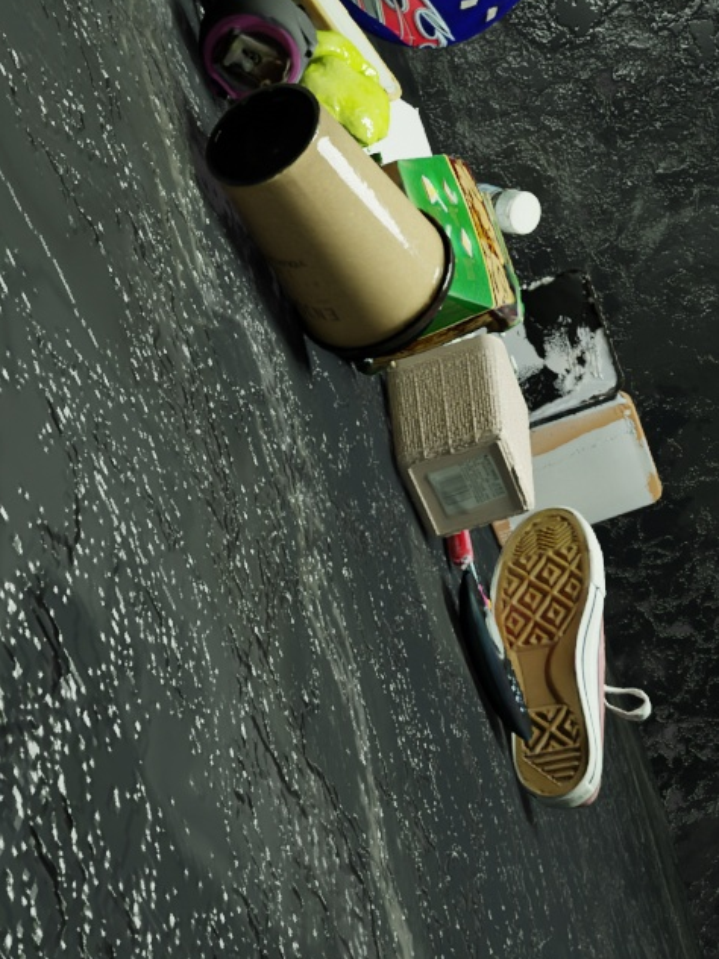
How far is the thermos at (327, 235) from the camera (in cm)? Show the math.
Edges: (252, 92), (400, 336)
Real size across the line of sight ≈ 14.3 cm
Size in the image = sqrt((400 - 252)^2 + (336 - 92)^2) = 285 px
Focal length ≈ 1390 px
Distance from the camera = focal length * real size / size in the image = 1390 * 14.3 / 285 = 69.7 cm
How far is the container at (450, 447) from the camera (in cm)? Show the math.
Edges: (436, 347), (490, 524)
Real size across the line of sight ≈ 12.9 cm
Size in the image = sqrt((490 - 436)^2 + (524 - 347)^2) = 185 px
Distance from the camera = focal length * real size / size in the image = 1390 * 12.9 / 185 = 96.9 cm
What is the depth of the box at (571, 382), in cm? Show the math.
Edges: (529, 284), (608, 519)
Real size across the line of sight ≈ 24.6 cm
Size in the image = sqrt((608 - 529)^2 + (519 - 284)^2) = 248 px
Distance from the camera = focal length * real size / size in the image = 1390 * 24.6 / 248 = 137.9 cm
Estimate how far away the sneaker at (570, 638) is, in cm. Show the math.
Edges: (549, 508), (591, 802)
Real size across the line of sight ≈ 23.2 cm
Size in the image = sqrt((591 - 549)^2 + (802 - 508)^2) = 297 px
Distance from the camera = focal length * real size / size in the image = 1390 * 23.2 / 297 = 108.6 cm
